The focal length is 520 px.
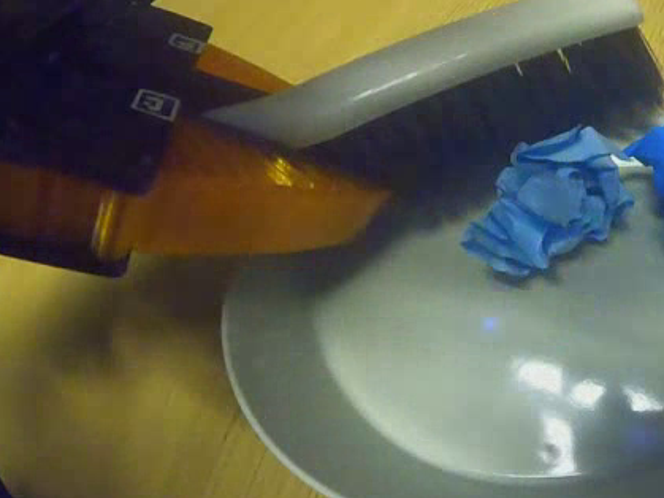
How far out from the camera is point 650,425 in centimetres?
11.5

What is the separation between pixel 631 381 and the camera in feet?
0.409

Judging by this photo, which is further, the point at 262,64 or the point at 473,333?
the point at 262,64

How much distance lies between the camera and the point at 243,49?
0.353m

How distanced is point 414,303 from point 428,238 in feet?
0.090

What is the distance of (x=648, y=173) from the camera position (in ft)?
0.487

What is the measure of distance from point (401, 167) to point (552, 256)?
6.6 cm

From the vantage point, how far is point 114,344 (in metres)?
0.268

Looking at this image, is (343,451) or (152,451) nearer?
(343,451)

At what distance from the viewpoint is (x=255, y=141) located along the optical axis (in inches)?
5.61

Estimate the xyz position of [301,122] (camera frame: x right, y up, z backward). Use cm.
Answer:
(-1.0, 3.9, -13.8)

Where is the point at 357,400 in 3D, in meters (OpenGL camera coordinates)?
(0.006, -0.057, -0.165)

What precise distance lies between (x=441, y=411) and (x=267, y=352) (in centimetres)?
6.1

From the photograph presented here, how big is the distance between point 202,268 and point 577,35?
20.1 centimetres

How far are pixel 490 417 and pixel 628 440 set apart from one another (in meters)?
0.043

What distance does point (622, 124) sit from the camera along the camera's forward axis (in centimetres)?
15.7

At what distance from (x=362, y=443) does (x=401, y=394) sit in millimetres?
23

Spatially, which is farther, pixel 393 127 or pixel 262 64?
pixel 262 64

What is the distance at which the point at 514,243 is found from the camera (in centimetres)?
14.7

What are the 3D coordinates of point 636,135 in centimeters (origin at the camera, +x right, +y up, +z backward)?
(10.5, 4.9, -15.3)

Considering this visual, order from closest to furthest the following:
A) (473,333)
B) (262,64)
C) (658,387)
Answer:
1. (658,387)
2. (473,333)
3. (262,64)

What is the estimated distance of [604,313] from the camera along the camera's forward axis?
0.455ft

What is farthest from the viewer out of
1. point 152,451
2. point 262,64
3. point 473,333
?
point 262,64
